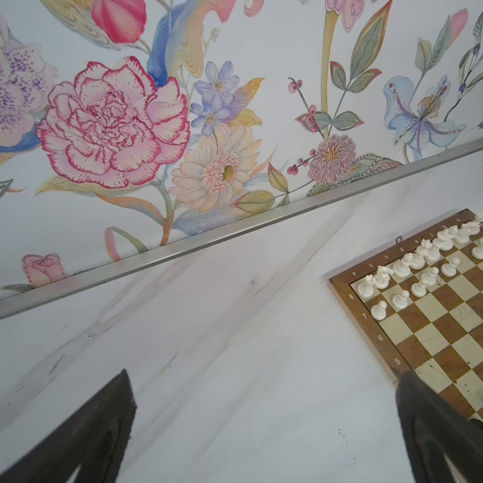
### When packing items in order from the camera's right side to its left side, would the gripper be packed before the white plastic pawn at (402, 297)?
no

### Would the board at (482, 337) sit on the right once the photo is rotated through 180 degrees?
no

